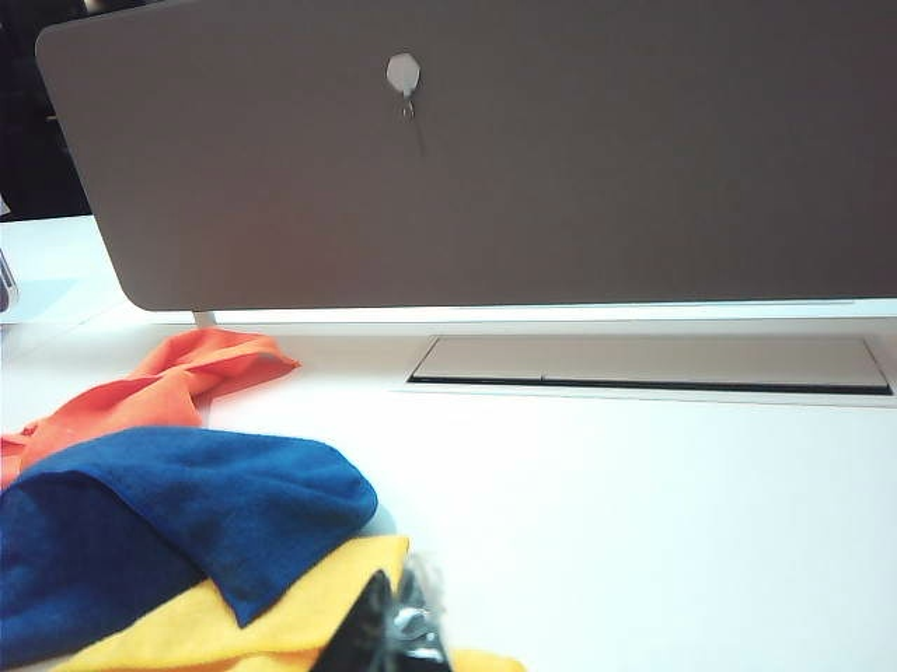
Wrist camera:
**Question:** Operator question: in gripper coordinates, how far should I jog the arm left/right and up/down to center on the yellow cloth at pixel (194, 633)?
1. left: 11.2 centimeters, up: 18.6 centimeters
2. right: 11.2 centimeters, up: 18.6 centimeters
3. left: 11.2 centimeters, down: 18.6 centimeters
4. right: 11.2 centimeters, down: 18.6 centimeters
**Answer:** 3

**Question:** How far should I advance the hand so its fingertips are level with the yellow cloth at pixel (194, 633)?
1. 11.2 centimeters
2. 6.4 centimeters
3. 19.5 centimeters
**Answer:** 1

